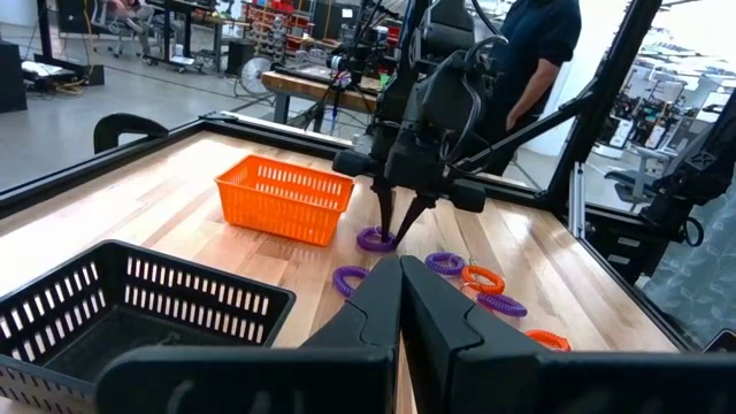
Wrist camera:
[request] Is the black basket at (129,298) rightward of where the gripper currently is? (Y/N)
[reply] N
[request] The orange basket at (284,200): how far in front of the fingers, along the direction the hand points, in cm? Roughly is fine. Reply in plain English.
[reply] Projected onto the approach axis, the distance from the fingertips to the orange basket at (284,200) comes to 30 cm.
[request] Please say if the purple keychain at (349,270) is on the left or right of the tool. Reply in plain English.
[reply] The purple keychain at (349,270) is positioned to the gripper's left.
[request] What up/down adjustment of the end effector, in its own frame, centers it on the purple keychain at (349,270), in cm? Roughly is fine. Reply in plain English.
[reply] The gripper's vertical error to the purple keychain at (349,270), expressed in its own frame, is 14 cm down.
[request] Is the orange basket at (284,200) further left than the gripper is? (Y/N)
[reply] Y
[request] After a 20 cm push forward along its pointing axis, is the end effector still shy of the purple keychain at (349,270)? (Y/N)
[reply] Y
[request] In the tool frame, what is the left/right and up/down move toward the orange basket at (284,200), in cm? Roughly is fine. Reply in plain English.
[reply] The alignment correction needed for the orange basket at (284,200) in the gripper's frame is 11 cm left and 8 cm down.
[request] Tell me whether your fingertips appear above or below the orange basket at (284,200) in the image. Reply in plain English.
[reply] The fingertips appear below the orange basket at (284,200) in the image.
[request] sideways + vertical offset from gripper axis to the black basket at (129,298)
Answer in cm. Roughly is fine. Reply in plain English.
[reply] Aligning the claw with the black basket at (129,298) in gripper coordinates takes 20 cm left and 11 cm down.
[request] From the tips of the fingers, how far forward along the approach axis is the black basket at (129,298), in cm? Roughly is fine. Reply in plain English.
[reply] In the gripper's forward direction, the gap from the tips to the black basket at (129,298) measures 15 cm.
